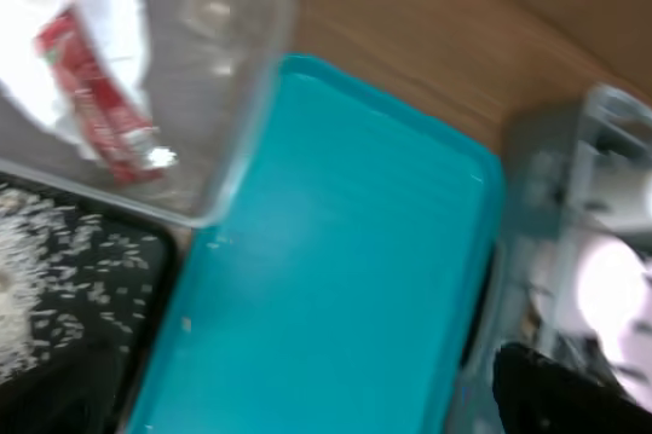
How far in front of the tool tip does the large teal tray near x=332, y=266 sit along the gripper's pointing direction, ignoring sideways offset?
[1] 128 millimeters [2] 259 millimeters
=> [2]
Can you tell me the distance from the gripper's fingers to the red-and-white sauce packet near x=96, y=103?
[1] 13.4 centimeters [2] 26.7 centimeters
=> [2]
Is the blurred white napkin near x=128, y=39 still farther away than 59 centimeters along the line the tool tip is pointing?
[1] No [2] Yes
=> [1]
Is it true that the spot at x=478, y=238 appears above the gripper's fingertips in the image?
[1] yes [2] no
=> [1]
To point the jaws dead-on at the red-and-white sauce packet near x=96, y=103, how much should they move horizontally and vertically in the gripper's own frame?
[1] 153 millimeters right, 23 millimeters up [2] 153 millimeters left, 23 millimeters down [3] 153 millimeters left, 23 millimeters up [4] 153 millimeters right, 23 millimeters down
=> [3]
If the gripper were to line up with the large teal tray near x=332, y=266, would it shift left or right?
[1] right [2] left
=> [1]
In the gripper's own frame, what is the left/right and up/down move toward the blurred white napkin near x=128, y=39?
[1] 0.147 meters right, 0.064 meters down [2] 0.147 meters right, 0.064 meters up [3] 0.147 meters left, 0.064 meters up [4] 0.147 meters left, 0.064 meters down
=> [3]
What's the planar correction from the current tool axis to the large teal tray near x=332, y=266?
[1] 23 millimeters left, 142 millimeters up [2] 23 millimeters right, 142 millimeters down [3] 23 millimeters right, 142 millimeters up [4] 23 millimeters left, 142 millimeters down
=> [2]
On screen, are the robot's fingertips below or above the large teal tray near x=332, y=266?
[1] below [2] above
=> [1]
